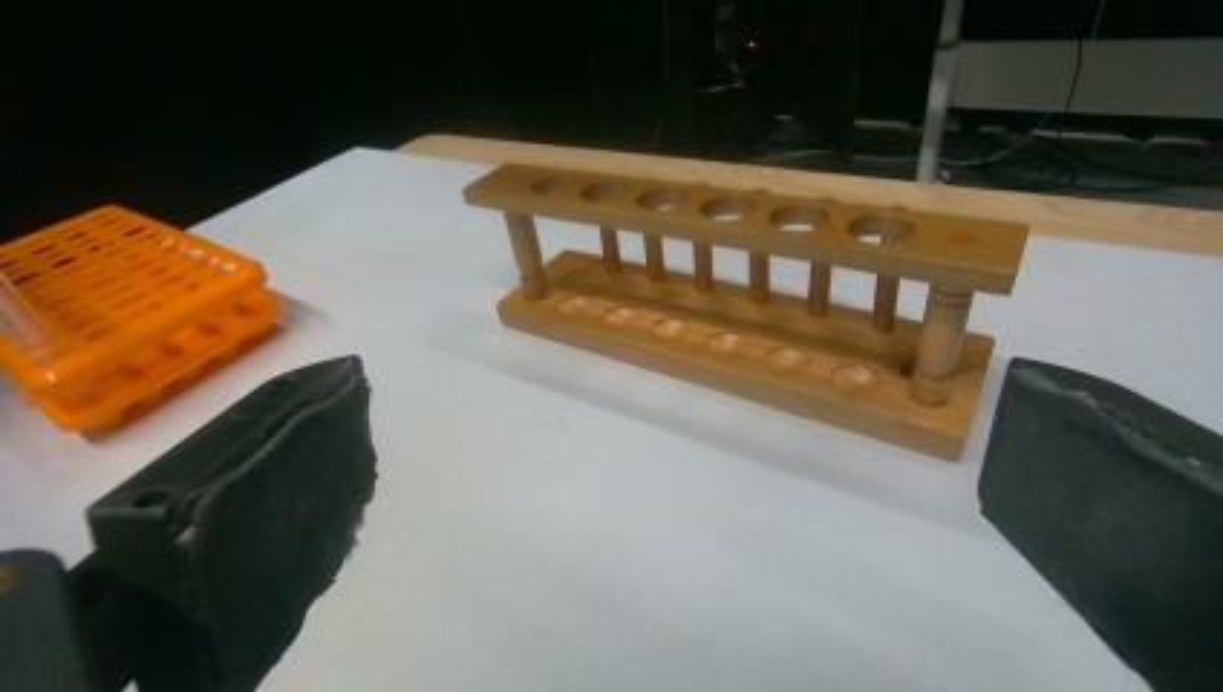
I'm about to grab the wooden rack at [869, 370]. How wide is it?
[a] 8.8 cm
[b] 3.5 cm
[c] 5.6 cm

a

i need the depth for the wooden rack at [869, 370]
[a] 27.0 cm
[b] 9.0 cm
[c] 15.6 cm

a

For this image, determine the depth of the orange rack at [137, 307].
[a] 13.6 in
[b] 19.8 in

a

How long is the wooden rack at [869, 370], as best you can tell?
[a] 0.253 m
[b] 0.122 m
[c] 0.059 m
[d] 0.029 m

a

